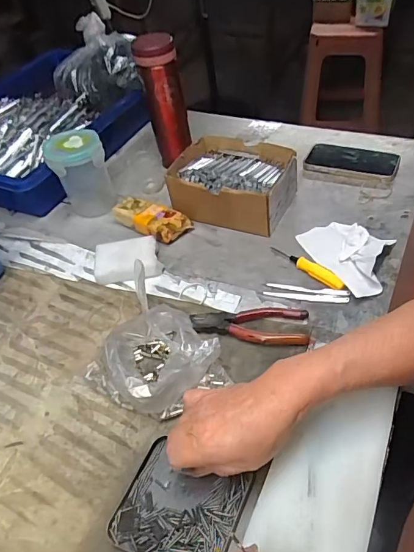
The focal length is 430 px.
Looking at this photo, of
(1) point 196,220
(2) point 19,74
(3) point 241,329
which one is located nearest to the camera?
(3) point 241,329

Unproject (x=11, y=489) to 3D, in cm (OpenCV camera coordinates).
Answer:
(-17.6, 19.7, 39.7)

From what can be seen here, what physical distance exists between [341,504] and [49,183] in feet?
1.846

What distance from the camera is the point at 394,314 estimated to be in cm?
34.6

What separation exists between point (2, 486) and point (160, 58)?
55.3 centimetres

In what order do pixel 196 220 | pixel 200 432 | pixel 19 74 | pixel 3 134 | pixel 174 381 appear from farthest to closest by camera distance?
pixel 19 74 → pixel 3 134 → pixel 196 220 → pixel 174 381 → pixel 200 432

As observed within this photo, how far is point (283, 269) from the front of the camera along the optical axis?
1.804 feet

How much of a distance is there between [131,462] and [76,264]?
306 millimetres

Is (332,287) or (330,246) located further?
(330,246)

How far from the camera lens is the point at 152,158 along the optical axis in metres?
0.729

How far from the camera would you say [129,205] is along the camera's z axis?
650 mm

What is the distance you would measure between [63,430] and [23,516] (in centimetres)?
8.3

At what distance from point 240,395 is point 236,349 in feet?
0.457

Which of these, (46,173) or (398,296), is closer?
(398,296)

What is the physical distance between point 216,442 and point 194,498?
8.7cm

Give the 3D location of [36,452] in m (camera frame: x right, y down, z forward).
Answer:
(-0.161, 0.173, 0.421)

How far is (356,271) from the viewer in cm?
51.0

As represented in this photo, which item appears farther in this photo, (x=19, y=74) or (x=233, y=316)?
(x=19, y=74)

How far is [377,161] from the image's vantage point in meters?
0.668

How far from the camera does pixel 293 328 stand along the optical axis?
1.574 feet

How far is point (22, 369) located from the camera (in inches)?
19.65

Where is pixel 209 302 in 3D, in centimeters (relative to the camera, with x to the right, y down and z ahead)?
(0.7, 3.6, 53.1)

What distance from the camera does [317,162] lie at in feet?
2.289
